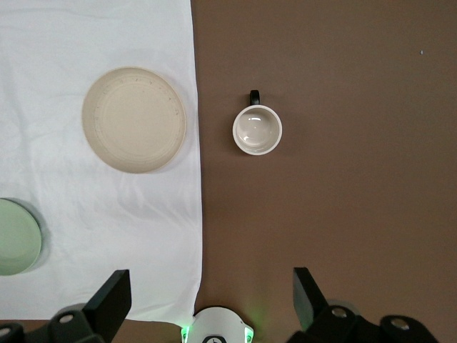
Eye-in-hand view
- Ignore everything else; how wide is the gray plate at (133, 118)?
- 23 cm
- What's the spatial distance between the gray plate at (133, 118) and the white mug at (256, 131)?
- 27 cm
